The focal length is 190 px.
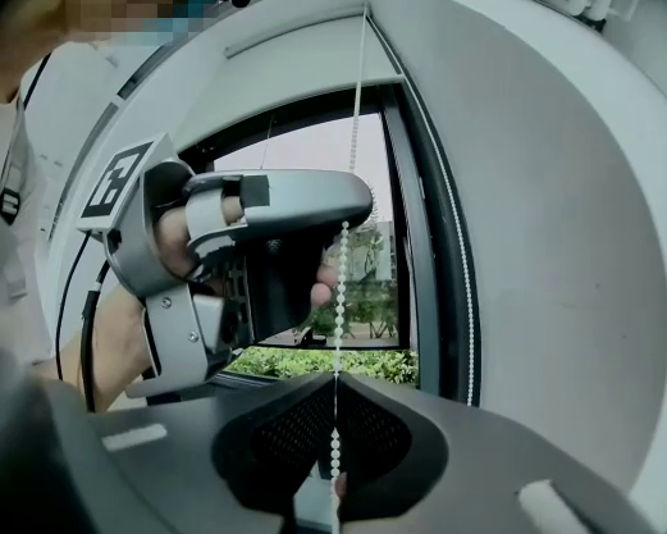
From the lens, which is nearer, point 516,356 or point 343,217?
point 343,217

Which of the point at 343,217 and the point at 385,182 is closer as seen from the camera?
the point at 343,217

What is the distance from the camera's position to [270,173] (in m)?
0.097

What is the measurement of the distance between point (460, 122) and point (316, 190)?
10.57 inches

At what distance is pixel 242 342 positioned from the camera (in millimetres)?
127

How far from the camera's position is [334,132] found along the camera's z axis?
53.7 centimetres

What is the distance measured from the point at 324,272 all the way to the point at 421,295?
8.29 inches

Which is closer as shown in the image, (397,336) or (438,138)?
(438,138)

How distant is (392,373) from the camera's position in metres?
0.701

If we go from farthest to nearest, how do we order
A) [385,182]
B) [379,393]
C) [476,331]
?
[385,182]
[476,331]
[379,393]

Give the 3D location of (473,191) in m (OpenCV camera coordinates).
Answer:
(0.187, -0.106, 0.221)

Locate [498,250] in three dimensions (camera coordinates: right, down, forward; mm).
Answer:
(183, -22, 176)

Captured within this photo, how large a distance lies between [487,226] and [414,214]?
0.135m

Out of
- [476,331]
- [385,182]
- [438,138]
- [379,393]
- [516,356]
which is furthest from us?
[385,182]

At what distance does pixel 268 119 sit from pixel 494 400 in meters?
0.825

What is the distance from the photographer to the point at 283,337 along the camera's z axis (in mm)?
689

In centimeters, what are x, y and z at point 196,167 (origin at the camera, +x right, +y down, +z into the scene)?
(-50.3, -37.4, 59.9)

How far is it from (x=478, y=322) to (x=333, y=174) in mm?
260

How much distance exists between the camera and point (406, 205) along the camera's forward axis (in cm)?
32.5

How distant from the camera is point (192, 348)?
85 millimetres

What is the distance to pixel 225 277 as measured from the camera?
0.134 meters

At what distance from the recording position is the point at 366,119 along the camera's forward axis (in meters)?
0.514

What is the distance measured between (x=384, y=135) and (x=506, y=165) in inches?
17.66
